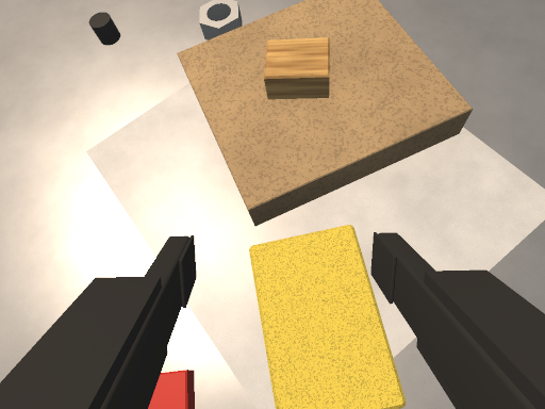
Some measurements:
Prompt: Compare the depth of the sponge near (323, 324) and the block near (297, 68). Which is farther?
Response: the block

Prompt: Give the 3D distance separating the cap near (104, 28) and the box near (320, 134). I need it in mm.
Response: 259 mm

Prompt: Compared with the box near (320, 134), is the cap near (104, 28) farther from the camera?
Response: yes

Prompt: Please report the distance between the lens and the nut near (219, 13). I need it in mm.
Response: 391 mm

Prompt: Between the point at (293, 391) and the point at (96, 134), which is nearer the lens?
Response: the point at (293, 391)

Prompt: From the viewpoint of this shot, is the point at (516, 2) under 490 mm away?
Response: yes

